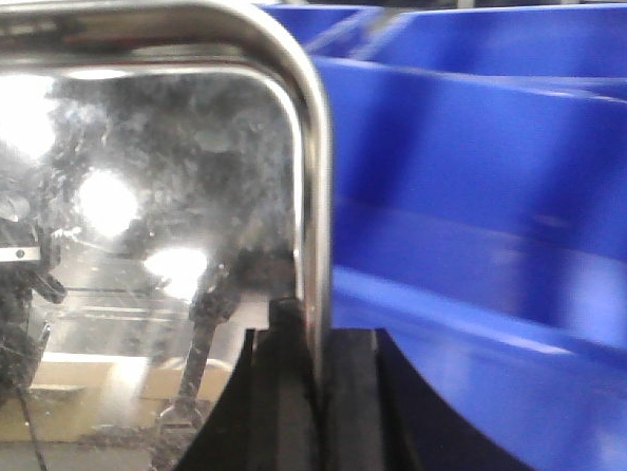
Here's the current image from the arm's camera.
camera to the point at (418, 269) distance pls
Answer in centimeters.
55 cm.
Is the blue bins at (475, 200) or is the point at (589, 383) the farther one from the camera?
The blue bins at (475, 200).
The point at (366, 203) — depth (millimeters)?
633 mm.
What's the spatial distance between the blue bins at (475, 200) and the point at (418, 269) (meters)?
0.11 m.
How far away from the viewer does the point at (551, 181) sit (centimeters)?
53 cm.
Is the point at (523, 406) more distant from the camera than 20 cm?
Yes.
